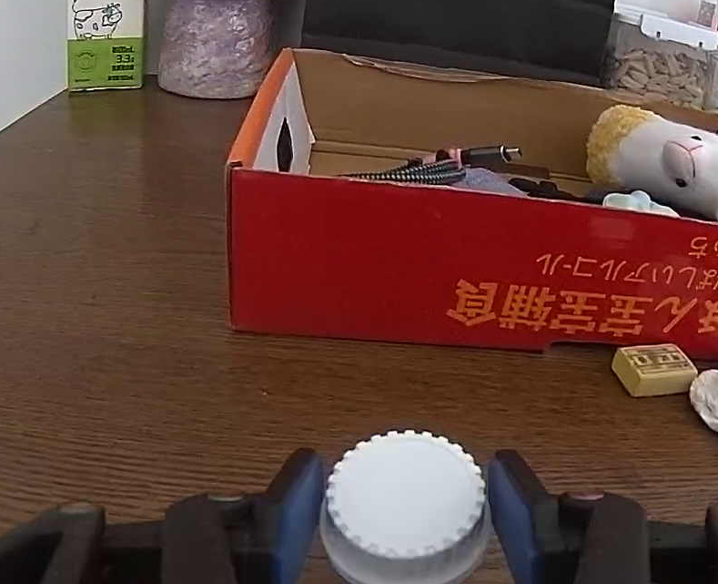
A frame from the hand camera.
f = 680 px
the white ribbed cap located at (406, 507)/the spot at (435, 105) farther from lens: The spot at (435, 105)
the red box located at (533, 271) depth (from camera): 10.2 in
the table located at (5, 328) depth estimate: 10.3 in
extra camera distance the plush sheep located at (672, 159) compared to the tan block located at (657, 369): 3.3 in
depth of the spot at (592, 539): 3.4 in
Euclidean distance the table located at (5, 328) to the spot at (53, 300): 1.1 in
